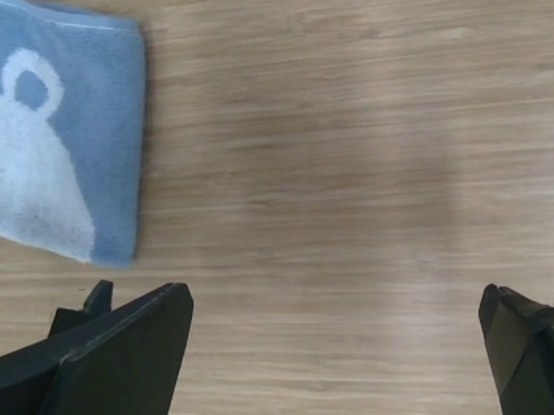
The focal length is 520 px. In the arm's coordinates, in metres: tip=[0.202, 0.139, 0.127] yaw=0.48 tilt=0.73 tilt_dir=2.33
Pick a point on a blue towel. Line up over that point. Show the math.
Blue towel: at (29, 86)
Where the gripper would land: (394, 236)
Gap right in the image ≈ -0.192 m
Gap up in the image ≈ 0.075 m
Image right, in the arm's axes = (cos(yaw), sin(yaw)) = (cos(0.48), sin(0.48)) = (0.887, 0.462)
Image up, in the arm's axes = (-sin(yaw), cos(yaw)) = (-0.462, 0.887)
Move = gap right × image right + gap up × image up = -0.192 × (0.887, 0.462) + 0.075 × (-0.462, 0.887) = (-0.205, -0.022) m
Target = tip + move = (0.202, 0.139) + (-0.205, -0.022) = (-0.003, 0.117) m
Length of the move = √((-0.205)² + (-0.022)²) = 0.206 m
Lined up before the move (within 0.02 m)? 0.206 ≥ 0.02, so no
